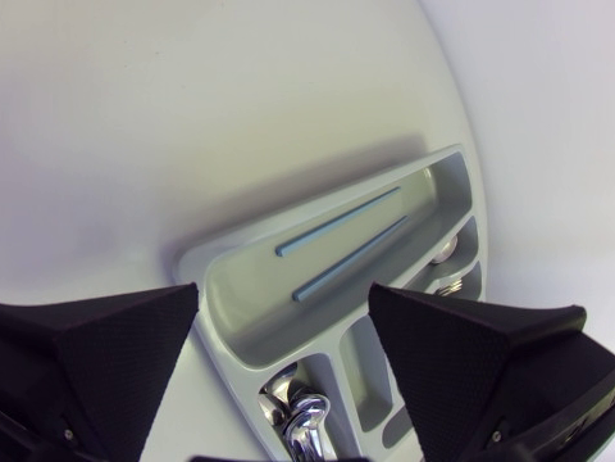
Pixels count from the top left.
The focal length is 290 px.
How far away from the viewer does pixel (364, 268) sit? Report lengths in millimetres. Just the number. 257
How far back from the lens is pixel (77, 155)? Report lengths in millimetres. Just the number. 124
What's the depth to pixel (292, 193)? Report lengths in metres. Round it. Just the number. 0.22
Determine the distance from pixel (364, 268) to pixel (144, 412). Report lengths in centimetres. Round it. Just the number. 22
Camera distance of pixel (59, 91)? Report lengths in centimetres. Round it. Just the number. 11
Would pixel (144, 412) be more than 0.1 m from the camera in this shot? No.
